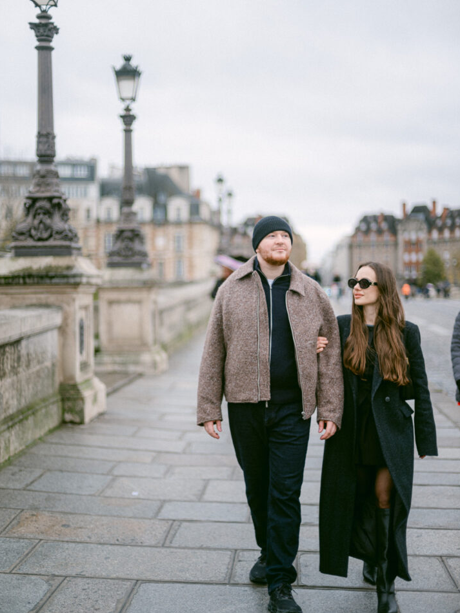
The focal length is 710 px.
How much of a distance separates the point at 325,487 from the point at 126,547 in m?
1.33

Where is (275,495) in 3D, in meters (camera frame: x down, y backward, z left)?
(0.91, -3.42, -0.22)

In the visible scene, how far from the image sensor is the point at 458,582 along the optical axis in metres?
3.59

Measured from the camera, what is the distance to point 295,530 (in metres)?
3.41

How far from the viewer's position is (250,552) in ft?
13.3

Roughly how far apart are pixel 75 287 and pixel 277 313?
156 inches

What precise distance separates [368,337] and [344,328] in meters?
0.17

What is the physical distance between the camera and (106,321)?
1172cm

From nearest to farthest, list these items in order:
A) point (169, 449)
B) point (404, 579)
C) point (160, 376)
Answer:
1. point (404, 579)
2. point (169, 449)
3. point (160, 376)

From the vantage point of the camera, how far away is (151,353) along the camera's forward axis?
11.7 metres

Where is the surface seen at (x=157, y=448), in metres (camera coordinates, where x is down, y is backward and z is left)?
(1.31, -6.51, 0.67)

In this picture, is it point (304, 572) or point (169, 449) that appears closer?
point (304, 572)

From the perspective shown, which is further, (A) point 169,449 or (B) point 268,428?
(A) point 169,449

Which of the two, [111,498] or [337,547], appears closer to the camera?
[337,547]

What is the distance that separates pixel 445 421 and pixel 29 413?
4449 mm

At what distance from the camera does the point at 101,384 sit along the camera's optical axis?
7979 mm

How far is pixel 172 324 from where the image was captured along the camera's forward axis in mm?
15454

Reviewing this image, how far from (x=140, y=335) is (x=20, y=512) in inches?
285

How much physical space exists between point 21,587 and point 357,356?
1990mm

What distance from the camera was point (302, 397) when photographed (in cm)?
343

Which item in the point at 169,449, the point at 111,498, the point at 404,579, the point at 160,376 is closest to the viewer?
the point at 404,579

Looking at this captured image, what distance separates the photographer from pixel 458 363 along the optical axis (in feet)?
17.2

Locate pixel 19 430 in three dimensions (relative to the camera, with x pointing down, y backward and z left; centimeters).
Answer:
(102, -584, 173)
